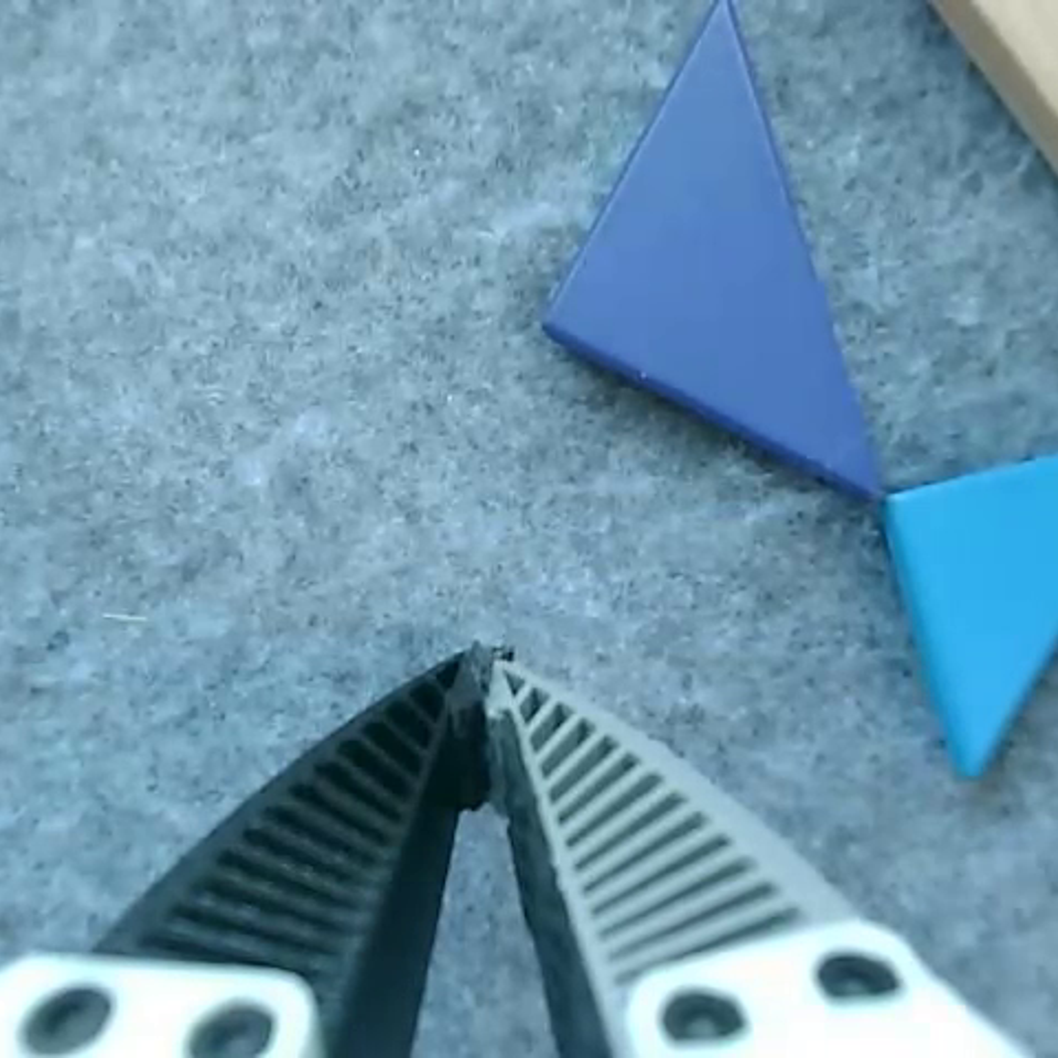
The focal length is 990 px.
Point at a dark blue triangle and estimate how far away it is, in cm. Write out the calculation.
Location: (691, 292)
Edges: (548, 328), (806, 245)
Size in the image = √((806 - 548)² + (328 - 245)²) = 271 px
True size ≈ 3.3 cm
Depth = focal length × true size / size in the image = 990 × 3.3 / 271 = 12.1 cm
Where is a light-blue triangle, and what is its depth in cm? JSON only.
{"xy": [1006, 549], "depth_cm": 11.4}
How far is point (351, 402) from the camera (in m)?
0.139
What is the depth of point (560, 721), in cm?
11.1
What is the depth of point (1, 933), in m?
0.143
